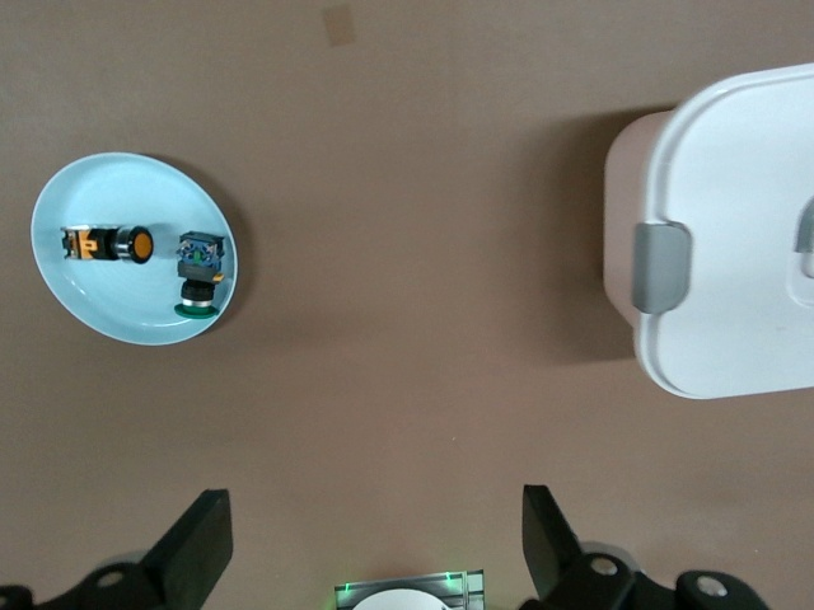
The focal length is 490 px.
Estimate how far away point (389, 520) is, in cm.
60.5
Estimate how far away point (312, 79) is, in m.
0.424
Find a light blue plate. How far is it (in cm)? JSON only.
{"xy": [125, 299], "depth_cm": 48.7}
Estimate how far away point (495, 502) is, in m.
0.603
